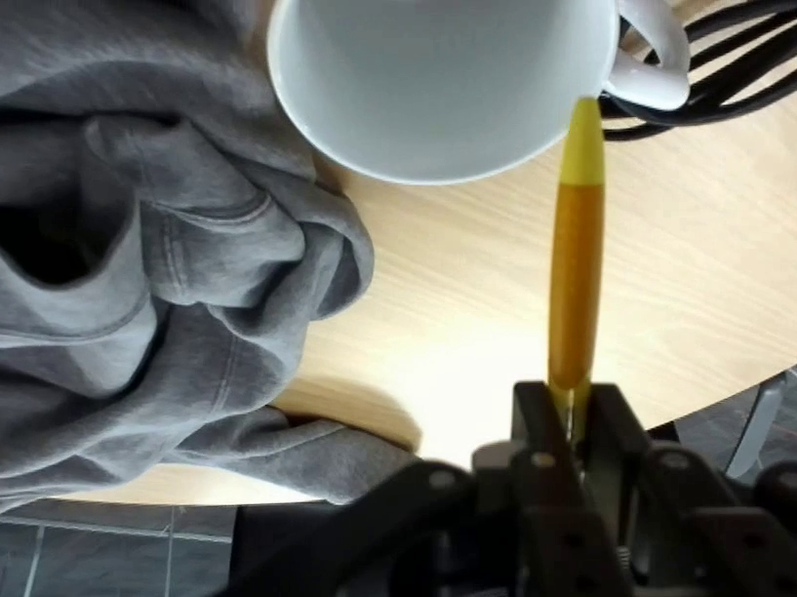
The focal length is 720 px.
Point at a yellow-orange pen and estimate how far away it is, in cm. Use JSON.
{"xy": [577, 273], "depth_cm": 15.2}
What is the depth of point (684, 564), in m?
0.11
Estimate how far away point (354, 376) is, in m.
0.55
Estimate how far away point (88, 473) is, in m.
0.47
